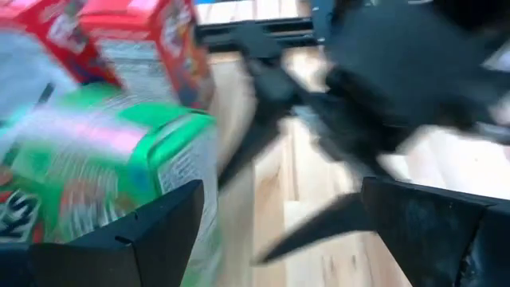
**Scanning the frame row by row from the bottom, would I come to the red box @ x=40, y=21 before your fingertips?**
No.

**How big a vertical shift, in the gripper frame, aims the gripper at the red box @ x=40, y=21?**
Jog 0.075 m up.

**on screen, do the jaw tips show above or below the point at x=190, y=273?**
The jaw tips appear above the point at x=190, y=273 in the camera image.

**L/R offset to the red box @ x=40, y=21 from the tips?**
Roughly 0.152 m left for the red box @ x=40, y=21.

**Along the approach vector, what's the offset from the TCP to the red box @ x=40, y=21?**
It's 0.088 m.

